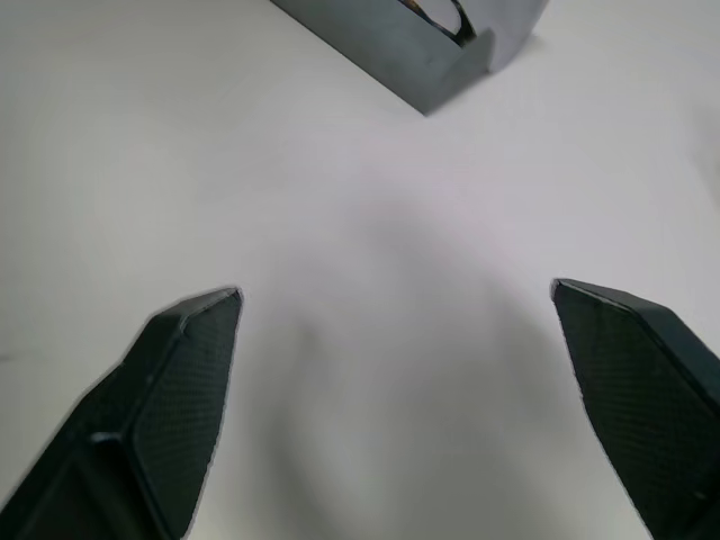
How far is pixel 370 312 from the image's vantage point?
0.158 meters

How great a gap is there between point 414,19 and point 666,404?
0.602 ft

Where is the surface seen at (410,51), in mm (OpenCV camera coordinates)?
(26, -100, 203)

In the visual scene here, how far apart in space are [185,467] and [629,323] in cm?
7.5

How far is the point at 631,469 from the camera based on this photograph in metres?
0.072

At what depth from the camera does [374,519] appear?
125mm

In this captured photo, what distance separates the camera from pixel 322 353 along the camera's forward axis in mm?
147

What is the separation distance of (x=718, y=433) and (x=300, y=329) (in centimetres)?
11.4

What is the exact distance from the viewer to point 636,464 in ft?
0.233

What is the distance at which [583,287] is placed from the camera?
0.293 feet

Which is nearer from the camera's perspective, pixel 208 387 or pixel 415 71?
pixel 208 387

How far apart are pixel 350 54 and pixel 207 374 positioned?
20.1 cm

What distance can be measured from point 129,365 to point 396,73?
0.195m

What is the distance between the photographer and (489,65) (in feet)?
0.796

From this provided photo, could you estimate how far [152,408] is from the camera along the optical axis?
6.0 centimetres

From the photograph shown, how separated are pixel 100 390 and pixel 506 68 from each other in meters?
0.267

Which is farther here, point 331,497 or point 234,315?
point 331,497

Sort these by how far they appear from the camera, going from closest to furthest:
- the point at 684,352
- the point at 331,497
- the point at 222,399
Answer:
the point at 684,352 < the point at 222,399 < the point at 331,497

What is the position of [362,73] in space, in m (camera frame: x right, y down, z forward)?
(0.005, -0.102, 0.231)

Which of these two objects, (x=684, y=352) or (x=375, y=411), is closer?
(x=684, y=352)

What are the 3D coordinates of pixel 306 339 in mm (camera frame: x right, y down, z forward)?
(-16, 24, 149)

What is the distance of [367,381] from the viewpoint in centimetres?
14.6

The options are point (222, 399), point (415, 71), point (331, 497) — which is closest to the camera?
point (222, 399)
